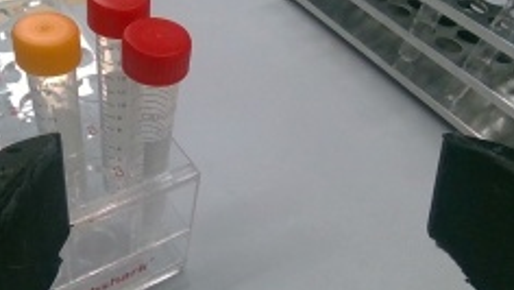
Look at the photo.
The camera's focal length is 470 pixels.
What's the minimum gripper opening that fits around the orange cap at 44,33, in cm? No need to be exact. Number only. 2
